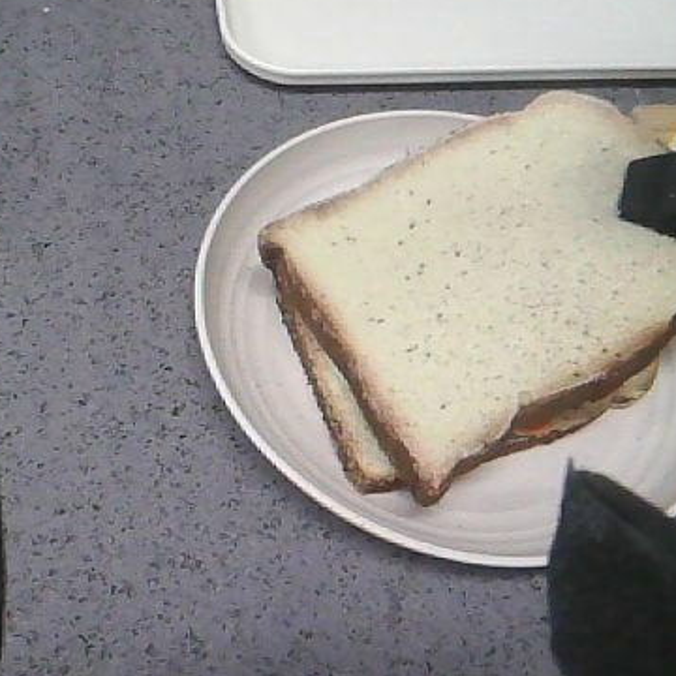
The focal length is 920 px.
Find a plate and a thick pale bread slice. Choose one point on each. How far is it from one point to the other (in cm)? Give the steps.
Plate: pixel (658, 445), depth ≈ 33.3 cm
Thick pale bread slice: pixel (483, 297), depth ≈ 31.3 cm
Offset across the image ≈ 8.5 cm
Depth offset = 33.3 - 31.3 = 2.0 cm
Straight-line distance = √(offset across the image² + depth offset²) = √(8.5² + 2.0²) = 8.7 cm
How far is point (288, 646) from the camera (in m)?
0.287
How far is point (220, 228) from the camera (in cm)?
34.7
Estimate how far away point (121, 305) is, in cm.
35.3
